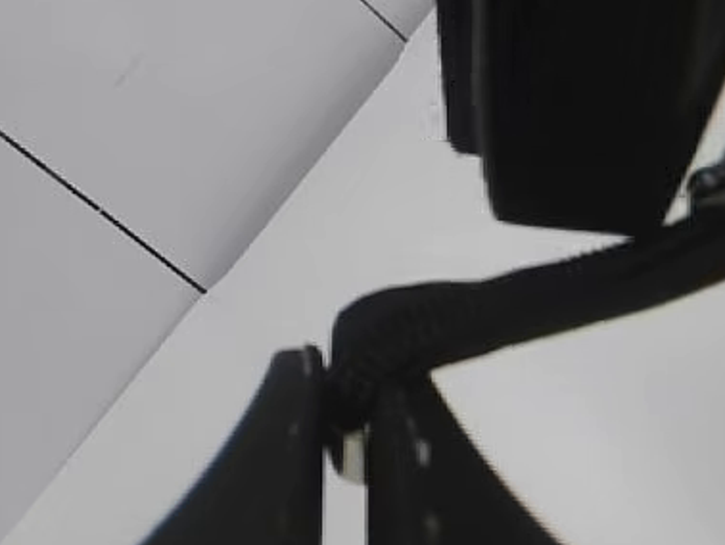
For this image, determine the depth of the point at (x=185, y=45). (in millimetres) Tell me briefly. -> Approximately 745 mm.
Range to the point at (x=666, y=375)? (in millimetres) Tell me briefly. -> I'd say 396 mm.
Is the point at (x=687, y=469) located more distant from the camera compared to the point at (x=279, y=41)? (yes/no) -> no
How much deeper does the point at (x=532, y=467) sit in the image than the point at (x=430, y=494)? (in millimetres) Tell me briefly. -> It's 339 mm deeper.
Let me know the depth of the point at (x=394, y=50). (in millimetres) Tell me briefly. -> Maybe 820 mm.
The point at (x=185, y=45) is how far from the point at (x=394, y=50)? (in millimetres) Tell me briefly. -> Roughly 188 mm.
